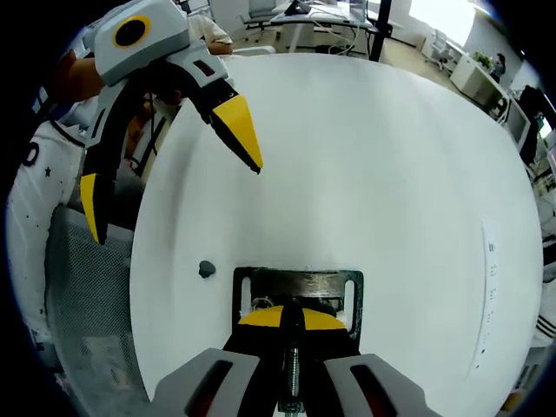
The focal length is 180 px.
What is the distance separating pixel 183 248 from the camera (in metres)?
0.20

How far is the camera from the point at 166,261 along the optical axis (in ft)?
0.66

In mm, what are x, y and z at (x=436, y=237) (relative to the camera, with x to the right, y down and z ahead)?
(201, 23, 186)

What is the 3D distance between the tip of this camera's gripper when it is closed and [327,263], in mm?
77

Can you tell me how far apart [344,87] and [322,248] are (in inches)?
11.94

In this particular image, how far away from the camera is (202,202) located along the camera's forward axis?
0.22 metres

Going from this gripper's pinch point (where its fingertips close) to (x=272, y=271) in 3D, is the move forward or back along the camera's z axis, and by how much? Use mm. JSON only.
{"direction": "forward", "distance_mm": 25}

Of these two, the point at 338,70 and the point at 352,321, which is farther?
the point at 338,70

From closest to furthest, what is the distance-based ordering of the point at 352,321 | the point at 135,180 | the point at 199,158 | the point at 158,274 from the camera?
the point at 352,321
the point at 158,274
the point at 199,158
the point at 135,180

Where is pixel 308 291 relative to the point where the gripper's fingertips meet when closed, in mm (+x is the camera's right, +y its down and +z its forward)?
(14, -4, 17)

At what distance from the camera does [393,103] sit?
257mm

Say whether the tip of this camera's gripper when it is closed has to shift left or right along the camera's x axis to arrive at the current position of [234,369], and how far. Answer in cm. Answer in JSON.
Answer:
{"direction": "left", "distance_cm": 2.1}

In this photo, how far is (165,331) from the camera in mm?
175

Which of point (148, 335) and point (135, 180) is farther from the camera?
point (135, 180)

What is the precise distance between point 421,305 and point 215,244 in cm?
26.5

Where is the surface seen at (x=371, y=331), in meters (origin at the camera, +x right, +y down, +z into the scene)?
(0.095, 0.125, 0.164)

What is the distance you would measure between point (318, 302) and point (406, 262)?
0.414ft

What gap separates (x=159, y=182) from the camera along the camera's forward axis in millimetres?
237

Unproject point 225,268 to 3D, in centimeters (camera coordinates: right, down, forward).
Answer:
(-6.9, 5.4, 19.6)

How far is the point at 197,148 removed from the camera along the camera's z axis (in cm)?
24.8

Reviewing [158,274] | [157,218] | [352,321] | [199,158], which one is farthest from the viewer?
[199,158]

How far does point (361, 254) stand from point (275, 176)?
0.14 meters

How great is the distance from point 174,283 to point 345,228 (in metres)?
0.22

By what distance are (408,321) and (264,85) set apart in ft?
1.46

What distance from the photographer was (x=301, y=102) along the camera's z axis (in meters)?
0.26

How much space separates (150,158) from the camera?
1181 millimetres
